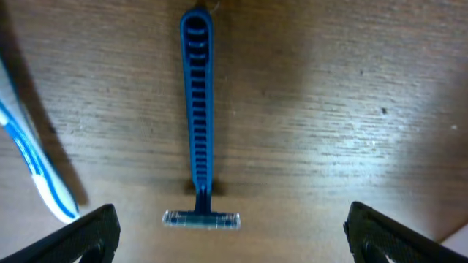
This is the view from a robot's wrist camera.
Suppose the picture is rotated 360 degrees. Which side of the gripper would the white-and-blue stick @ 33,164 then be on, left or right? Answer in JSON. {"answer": "left"}
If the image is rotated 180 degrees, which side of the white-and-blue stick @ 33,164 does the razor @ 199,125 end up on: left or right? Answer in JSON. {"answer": "left"}
